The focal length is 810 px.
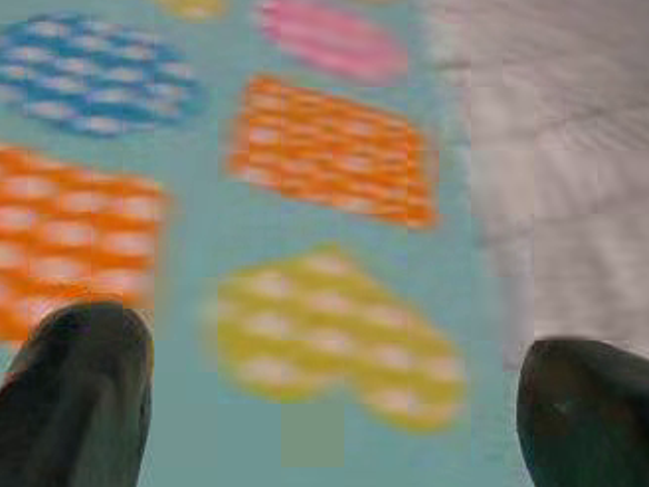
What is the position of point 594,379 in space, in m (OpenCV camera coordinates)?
(0.029, 0.015, 0.087)

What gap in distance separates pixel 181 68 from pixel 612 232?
320mm

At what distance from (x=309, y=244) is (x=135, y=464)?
13.59 inches

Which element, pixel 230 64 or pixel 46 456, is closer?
pixel 46 456

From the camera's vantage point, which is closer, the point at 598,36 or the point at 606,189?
the point at 606,189

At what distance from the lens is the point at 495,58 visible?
76.8 centimetres

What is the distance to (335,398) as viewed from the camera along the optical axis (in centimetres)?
35.3

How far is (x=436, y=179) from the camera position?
1.792 feet

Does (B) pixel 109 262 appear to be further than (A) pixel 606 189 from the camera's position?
No

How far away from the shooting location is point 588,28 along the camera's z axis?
3.100ft

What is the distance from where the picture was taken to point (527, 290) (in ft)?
1.586

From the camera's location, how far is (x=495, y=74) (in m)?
0.737

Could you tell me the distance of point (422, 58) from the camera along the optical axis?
0.702 metres

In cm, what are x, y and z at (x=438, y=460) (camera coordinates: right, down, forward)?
(5.0, 9.4, 34.6)

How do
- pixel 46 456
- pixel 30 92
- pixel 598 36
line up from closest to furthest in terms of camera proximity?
pixel 46 456
pixel 30 92
pixel 598 36

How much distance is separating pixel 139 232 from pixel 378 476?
6.56 inches

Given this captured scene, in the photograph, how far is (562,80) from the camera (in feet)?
2.590

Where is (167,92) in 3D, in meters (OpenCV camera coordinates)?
(-0.098, -0.094, 0.508)

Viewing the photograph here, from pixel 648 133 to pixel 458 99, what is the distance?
212 millimetres

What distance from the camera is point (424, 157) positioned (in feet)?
1.855

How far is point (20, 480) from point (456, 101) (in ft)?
2.049

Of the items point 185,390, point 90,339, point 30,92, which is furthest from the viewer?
point 30,92

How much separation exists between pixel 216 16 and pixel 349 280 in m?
0.284
